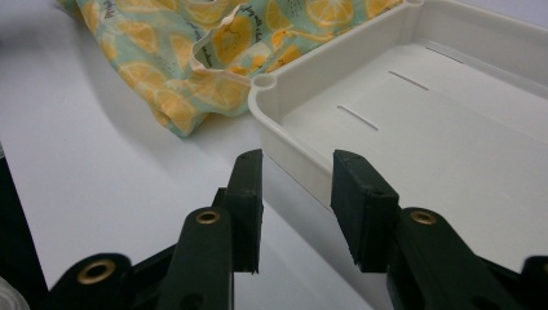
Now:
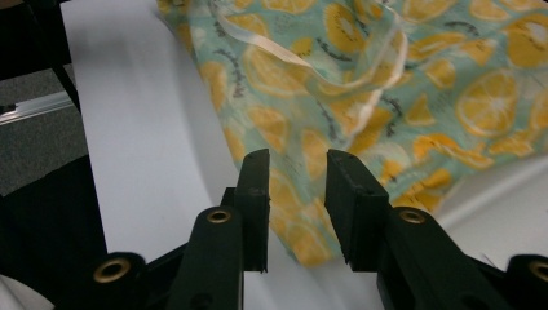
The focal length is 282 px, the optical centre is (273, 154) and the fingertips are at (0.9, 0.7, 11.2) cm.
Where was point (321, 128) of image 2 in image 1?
[187, 33]
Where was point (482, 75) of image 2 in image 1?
out of view
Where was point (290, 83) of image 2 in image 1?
[154, 3]
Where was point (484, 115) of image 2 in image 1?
[327, 10]
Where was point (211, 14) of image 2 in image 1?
out of view
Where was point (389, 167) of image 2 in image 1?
[256, 60]
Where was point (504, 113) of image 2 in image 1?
[341, 5]
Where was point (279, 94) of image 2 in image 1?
[145, 11]
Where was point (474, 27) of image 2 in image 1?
out of view
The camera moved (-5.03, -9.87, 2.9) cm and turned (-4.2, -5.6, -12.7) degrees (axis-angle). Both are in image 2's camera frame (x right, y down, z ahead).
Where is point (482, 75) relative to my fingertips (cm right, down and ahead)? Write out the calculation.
Same point in image 1: out of view, so can't triangulate
Estimated depth ≈ 20.4 cm
Right of the camera ≈ 15.3 cm
Down from the camera ≈ -5.8 cm
From the fingertips = (right, down, depth) - fingertips = (15.3, -5.8, 20.4) - (0.9, 0.7, 11.2) = (14.4, -6.5, 9.2) cm
Between the fingers? no
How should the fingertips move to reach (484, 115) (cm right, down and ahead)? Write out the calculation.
Same point in image 1: (327, 10)
Lens distortion: small
Without the rotation = (327, 10) rotated by (4.2, 5.6, 12.7) degrees = (394, -2)
Parallax in y = -2 - 115 = -117 px
Pixels from centre = -2 - 154 = -156 px
Depth = (focal length * move down - pixels from centre * move ahead) / parallax = (282 * (-9.87) - (-156) * 2.9) / (-117) = (-2783.34 - (-452.4)) / (-117) = -2330.94 / (-117) = 19.9 cm
Right of the camera = (x - centre x) * depth / focal length = (484 - 273) * 19.9 / 282 = 14.9 cm
Down from the camera = (y - centre y) * depth / focal length = (115 - 154) * 19.9 / 282 = -2.8 cm
From the fingertips = (right, down, depth) - fingertips = (14.9, -2.8, 19.9) - (0.9, 0.7, 11.2) = (14.0, -3.5, 8.7) cm
Between the fingers? no
